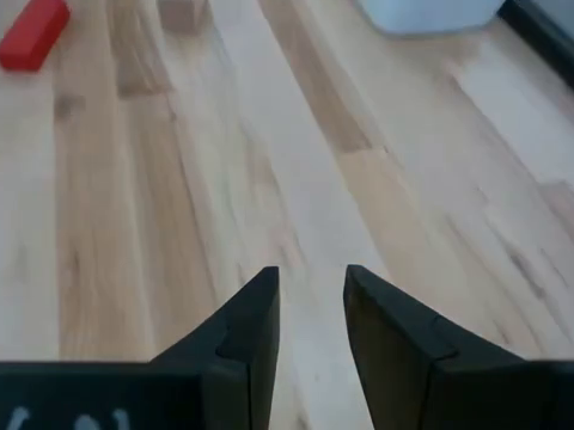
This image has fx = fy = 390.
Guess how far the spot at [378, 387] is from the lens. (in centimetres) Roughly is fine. 8
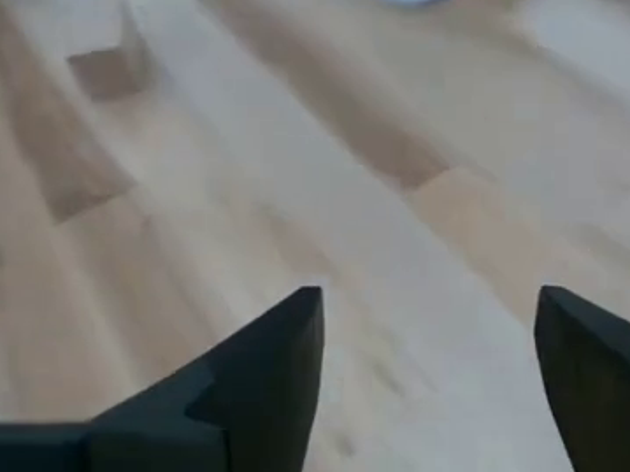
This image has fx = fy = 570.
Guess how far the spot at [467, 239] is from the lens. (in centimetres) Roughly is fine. 24
